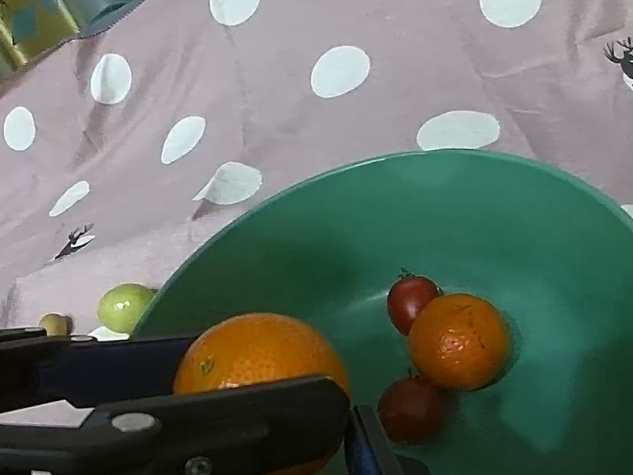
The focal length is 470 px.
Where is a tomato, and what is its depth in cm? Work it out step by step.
Location: (411, 293)
Endpoints: (391, 320), (426, 277)
Span in the image = sqrt((426 - 391)^2 + (320 - 277)^2) = 55 px
Actual span ≈ 2.7 cm
Distance = focal length * actual span / span in the image = 470 * 2.7 / 55 = 23.1 cm
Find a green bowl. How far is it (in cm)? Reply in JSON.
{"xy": [578, 436], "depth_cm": 14.9}
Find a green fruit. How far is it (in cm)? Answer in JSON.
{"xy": [123, 304], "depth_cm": 32.2}
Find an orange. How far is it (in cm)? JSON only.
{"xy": [458, 335], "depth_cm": 17.9}
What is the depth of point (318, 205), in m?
0.229
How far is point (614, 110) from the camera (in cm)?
27.4
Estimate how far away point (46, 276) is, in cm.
41.9
